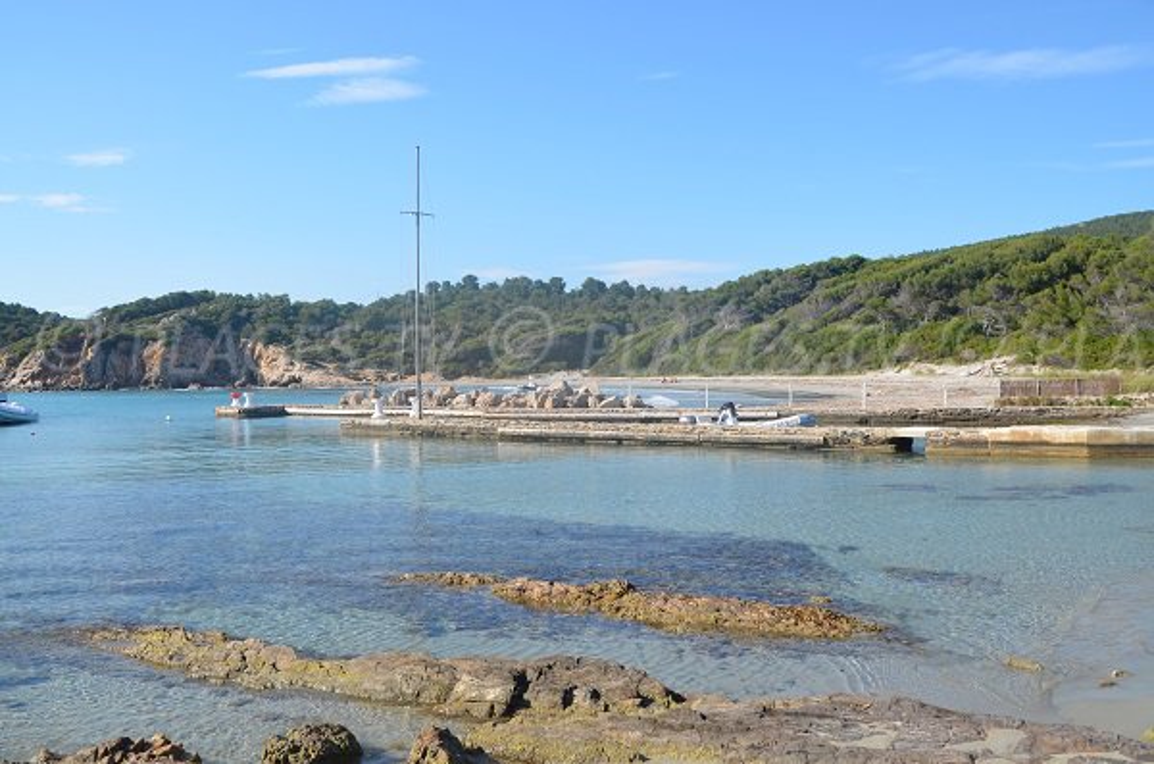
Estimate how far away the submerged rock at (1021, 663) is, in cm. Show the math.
Opposite edges: (1004, 660), (1043, 668)
True span ≈ 33.4 cm
Span in pixels = √((1043 - 1004)² + (668 - 660)²) = 40 px
Focal length ≈ 1120 px
Depth = focal length × true span / span in pixels = 1120 × 33.4 / 40 = 935.2 cm
